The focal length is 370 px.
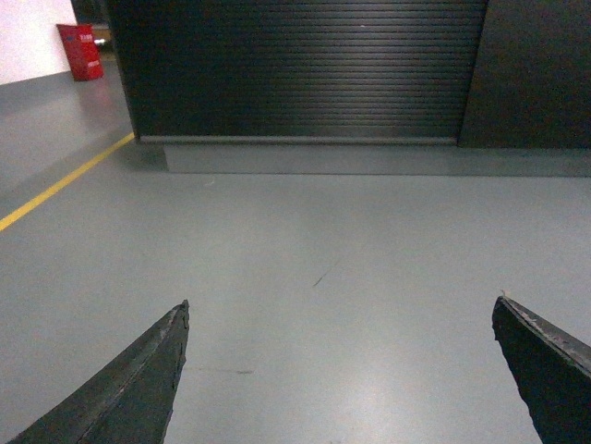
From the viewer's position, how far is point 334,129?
1.458 metres

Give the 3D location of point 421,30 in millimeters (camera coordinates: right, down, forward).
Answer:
(410, -686, 1270)

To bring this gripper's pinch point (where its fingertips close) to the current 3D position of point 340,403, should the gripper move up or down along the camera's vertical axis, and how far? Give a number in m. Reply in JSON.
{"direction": "down", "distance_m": 0.315}

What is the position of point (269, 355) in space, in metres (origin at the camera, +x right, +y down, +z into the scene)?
(-0.074, 0.278, 0.816)

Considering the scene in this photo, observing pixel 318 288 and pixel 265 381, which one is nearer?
pixel 265 381

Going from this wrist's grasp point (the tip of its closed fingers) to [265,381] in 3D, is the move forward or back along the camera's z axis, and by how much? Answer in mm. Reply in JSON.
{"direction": "forward", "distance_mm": 657}

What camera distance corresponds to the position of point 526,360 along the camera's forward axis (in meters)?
0.083

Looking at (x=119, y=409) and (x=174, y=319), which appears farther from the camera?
(x=174, y=319)

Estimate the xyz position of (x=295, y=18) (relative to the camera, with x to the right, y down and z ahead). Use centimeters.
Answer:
(-2.7, -72.9, 126.7)

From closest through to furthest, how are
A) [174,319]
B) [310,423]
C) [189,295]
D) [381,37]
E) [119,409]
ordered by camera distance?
[119,409], [174,319], [310,423], [189,295], [381,37]

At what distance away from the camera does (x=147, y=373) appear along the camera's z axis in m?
0.076

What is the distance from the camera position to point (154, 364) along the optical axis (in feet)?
0.259

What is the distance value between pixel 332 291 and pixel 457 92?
3.006 feet

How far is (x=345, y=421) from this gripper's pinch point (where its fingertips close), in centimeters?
67.7

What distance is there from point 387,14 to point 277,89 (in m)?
0.456

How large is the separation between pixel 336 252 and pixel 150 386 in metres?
1.090

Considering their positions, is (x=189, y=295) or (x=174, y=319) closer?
(x=174, y=319)

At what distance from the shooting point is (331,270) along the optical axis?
3.542ft

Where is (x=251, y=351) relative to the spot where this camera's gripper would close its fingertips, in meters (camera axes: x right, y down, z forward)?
(-0.123, 0.251, 0.725)

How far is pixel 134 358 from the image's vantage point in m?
0.078

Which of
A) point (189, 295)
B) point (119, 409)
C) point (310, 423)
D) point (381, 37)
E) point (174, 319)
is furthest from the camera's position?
point (381, 37)

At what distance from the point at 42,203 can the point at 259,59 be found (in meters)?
1.021

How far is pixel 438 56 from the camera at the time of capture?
4.300 ft

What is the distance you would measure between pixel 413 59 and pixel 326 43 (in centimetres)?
31.6

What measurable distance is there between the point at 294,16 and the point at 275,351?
109.8cm

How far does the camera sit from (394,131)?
144.9cm

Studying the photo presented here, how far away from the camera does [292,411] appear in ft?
2.303
